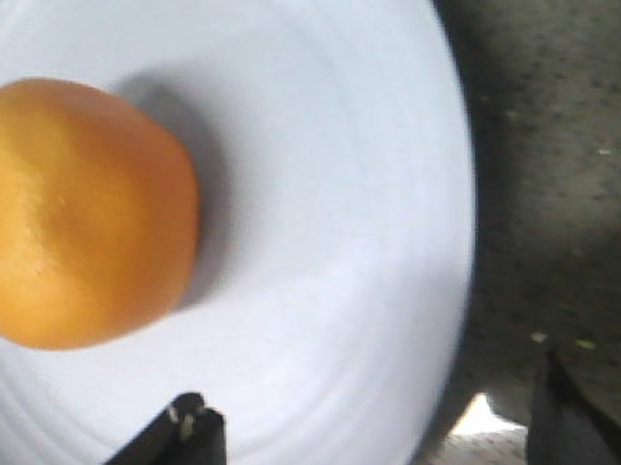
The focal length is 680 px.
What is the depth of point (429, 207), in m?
0.174
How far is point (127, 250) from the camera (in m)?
0.177
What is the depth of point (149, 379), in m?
0.230
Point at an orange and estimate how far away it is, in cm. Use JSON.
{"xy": [64, 196], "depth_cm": 17.1}
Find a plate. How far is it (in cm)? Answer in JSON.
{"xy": [289, 54], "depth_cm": 20.5}
